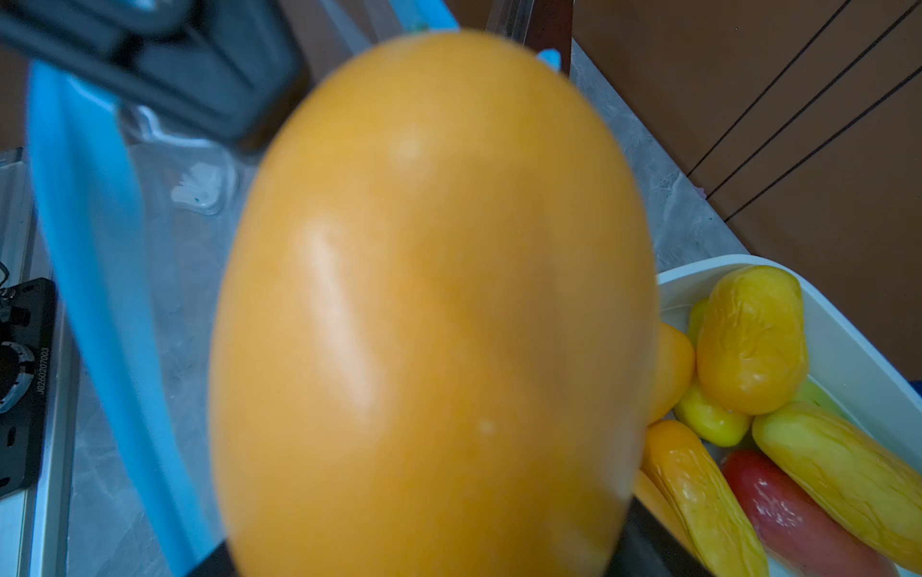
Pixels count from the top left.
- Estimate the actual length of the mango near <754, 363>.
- 4.1 in
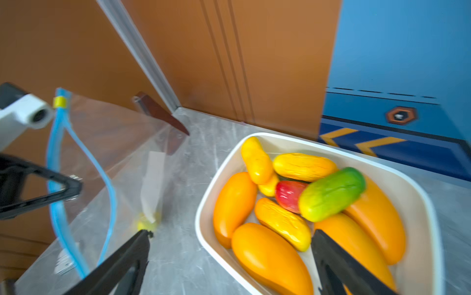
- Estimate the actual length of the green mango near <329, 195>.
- 4.6 in
